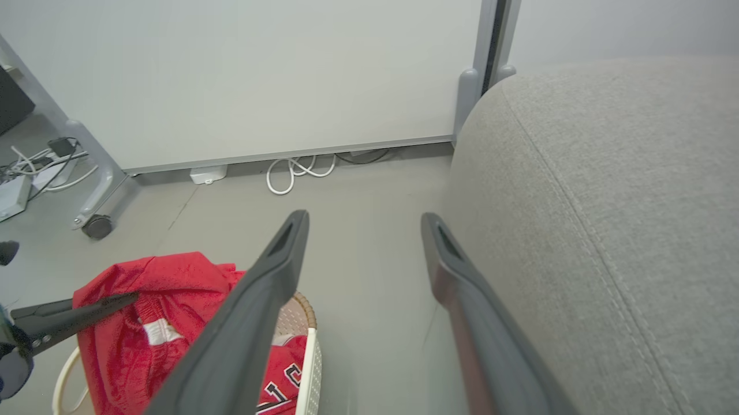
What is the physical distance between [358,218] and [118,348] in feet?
1.60

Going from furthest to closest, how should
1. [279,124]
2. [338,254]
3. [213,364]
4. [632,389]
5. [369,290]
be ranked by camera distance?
[279,124]
[338,254]
[369,290]
[632,389]
[213,364]

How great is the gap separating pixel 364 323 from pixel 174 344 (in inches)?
12.04

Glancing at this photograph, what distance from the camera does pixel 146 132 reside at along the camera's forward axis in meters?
0.70

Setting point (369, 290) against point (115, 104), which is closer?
point (369, 290)

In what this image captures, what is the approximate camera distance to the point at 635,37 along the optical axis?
551 mm

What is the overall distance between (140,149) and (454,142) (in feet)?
2.73

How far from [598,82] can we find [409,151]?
564mm

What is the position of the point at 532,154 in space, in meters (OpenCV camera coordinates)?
(0.148, -0.046, 0.251)

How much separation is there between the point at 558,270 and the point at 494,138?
16.7cm

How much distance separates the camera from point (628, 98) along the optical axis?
0.24 meters

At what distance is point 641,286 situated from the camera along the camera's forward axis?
14.8 centimetres

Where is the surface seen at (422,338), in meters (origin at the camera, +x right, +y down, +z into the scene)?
(0.093, 0.225, 0.472)

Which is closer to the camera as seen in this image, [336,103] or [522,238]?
[522,238]

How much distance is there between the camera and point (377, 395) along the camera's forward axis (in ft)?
1.38

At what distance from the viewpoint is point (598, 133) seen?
0.741 feet

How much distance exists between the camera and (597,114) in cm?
24.1

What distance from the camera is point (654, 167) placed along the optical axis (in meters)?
0.19

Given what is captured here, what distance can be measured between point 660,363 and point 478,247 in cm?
18.6

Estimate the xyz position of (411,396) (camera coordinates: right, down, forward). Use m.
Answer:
(0.067, 0.288, 0.416)

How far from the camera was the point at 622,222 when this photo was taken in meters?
0.17

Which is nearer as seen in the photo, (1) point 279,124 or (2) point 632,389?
(2) point 632,389

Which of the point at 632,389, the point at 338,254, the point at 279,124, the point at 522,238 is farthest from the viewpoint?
the point at 279,124
